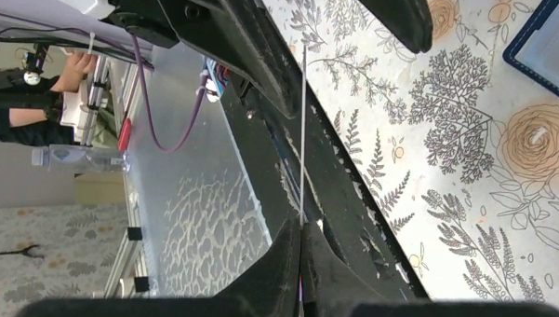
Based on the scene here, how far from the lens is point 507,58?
21.2 cm

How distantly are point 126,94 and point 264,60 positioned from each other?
0.962 meters

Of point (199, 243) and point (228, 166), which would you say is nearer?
point (228, 166)

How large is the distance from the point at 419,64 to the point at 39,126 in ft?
5.075

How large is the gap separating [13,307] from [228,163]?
5.874ft

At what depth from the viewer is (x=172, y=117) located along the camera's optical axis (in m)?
0.679

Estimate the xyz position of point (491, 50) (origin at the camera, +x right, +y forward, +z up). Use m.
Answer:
(0.120, 0.222, 0.061)

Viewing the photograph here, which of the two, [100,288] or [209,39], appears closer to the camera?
[209,39]

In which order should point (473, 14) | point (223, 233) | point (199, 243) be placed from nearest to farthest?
point (473, 14)
point (223, 233)
point (199, 243)

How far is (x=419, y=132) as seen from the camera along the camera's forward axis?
10.22 inches

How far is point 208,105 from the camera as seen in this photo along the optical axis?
55.3cm

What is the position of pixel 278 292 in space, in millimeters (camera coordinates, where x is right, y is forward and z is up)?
(0, 78, -26)

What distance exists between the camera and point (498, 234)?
20.9 centimetres

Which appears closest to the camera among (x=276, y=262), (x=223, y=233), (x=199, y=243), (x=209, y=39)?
(x=276, y=262)

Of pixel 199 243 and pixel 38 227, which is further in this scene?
pixel 38 227

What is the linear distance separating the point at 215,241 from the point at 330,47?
10.96 inches

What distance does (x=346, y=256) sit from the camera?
0.985 feet

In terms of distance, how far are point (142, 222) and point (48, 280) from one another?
4.777 feet

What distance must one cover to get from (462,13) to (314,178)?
16.7 centimetres

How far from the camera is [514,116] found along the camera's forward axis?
8.18 inches

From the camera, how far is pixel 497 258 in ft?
0.681

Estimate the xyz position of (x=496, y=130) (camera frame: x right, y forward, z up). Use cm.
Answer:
(12.0, 21.6, 1.5)

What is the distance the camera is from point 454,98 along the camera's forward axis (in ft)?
0.786
